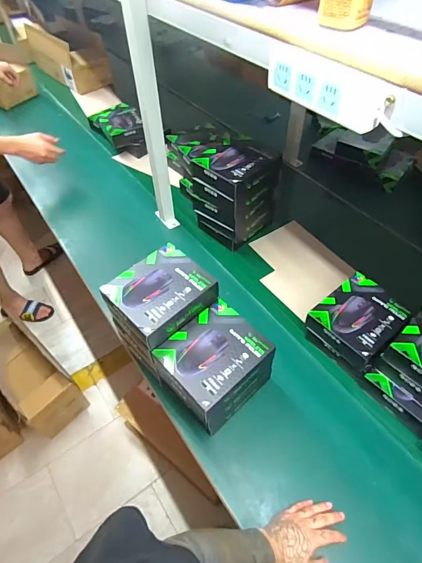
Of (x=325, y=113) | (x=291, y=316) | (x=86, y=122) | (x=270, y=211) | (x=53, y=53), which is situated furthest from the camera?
(x=53, y=53)

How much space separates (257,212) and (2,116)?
4.336 ft

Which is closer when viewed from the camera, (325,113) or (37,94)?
(325,113)

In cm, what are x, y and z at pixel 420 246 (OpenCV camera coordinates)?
(65.3, -10.8, 110.3)

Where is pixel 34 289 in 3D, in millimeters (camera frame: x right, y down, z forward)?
(-914, 39, 1835)

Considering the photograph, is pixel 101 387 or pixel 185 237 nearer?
pixel 185 237

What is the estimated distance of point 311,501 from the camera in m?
0.641

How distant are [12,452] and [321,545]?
1267 millimetres

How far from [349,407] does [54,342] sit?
138.3 centimetres

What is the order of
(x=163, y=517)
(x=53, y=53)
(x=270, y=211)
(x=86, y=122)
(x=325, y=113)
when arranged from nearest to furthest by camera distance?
(x=325, y=113)
(x=270, y=211)
(x=163, y=517)
(x=86, y=122)
(x=53, y=53)

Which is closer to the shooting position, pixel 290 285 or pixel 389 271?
pixel 290 285

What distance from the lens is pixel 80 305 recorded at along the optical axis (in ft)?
5.775

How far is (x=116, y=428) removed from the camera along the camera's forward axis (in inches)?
55.46

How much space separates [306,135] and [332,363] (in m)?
0.841

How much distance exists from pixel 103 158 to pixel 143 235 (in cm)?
47.6

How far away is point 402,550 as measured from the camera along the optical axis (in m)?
0.604

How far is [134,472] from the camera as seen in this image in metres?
1.333

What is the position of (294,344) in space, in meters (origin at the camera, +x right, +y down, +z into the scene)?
(0.202, 0.152, 0.855)

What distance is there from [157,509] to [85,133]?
1455 mm

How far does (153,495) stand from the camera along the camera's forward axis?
1275 millimetres

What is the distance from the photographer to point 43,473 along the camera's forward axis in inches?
52.24

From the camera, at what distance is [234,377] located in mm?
640

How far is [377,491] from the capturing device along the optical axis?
0.662m
